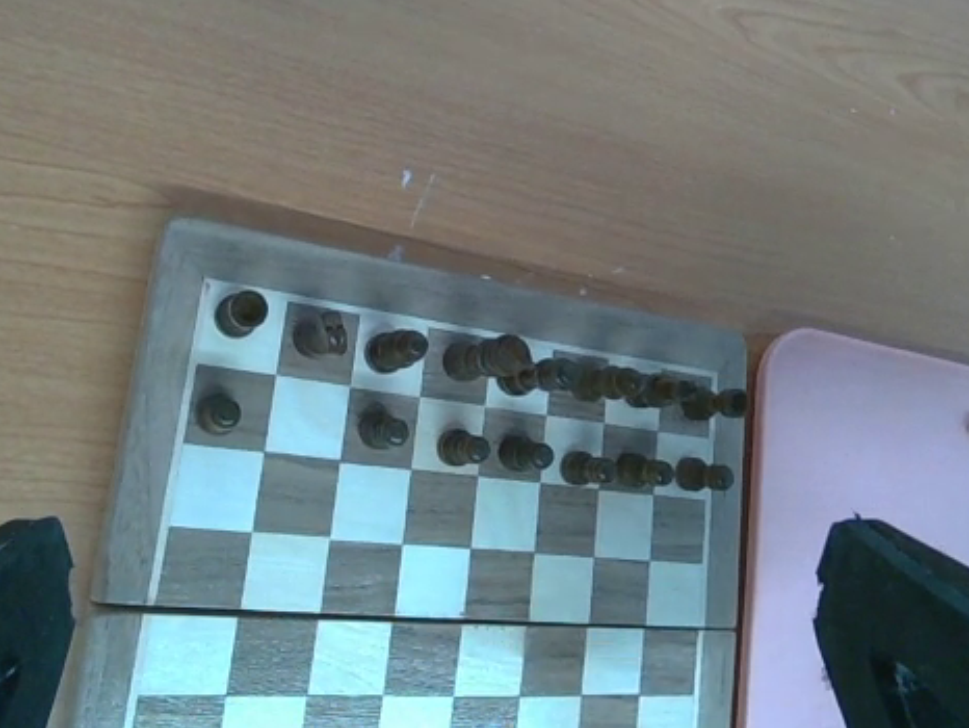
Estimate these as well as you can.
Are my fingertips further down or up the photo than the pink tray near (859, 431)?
down
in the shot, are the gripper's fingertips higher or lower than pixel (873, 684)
higher
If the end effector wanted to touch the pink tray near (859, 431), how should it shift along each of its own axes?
right by 9.3 inches; down by 7.9 inches; forward by 12.3 inches
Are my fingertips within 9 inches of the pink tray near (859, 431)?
no
